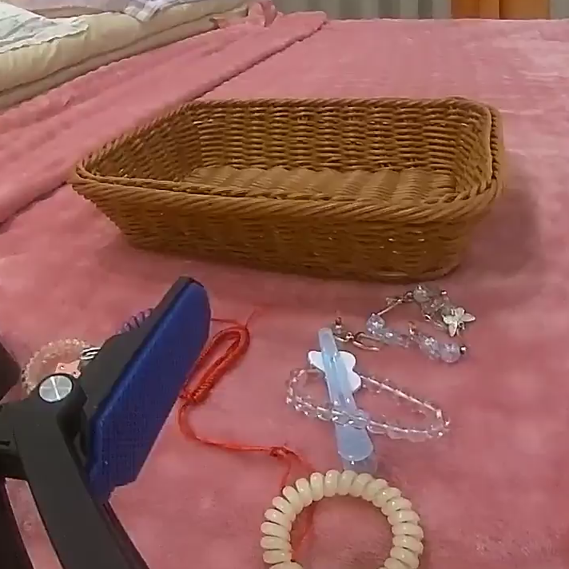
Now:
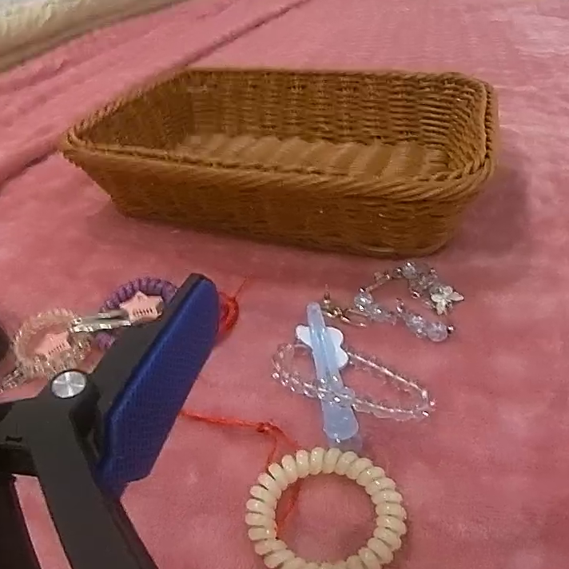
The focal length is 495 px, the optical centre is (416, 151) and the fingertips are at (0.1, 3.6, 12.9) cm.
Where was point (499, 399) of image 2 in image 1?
[515, 417]
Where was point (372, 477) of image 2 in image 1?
[388, 498]
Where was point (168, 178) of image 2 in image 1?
[177, 208]
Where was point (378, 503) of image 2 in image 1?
[394, 524]
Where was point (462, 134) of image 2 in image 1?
[468, 157]
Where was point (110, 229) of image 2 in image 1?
[121, 260]
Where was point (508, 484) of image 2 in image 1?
[525, 501]
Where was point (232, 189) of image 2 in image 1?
[241, 218]
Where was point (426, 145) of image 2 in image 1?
[433, 170]
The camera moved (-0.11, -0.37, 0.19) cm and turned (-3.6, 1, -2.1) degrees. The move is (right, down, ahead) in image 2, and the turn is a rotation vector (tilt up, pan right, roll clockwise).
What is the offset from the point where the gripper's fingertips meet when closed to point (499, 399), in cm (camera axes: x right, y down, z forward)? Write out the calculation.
In image 1: (515, 417)
Lens distortion: too large to triangulate
Depth ≈ 18.4 cm
Right of the camera ≈ 3.4 cm
Down from the camera ≈ 10.3 cm
Offset = (right, down, depth) − fingertips = (3.4, 10.3, 18.4) − (0.1, 3.6, 12.9) = (3.3, 6.7, 5.5) cm
Between the fingers? no
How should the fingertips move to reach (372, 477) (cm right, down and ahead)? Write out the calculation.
In image 1: (388, 498)
Lens distortion: too large to triangulate
Depth ≈ 14.7 cm
Right of the camera ≈ -1.6 cm
Down from the camera ≈ 11.6 cm
Offset = (right, down, depth) − fingertips = (-1.6, 11.6, 14.7) − (0.1, 3.6, 12.9) = (-1.7, 8.0, 1.8) cm
Between the fingers? no
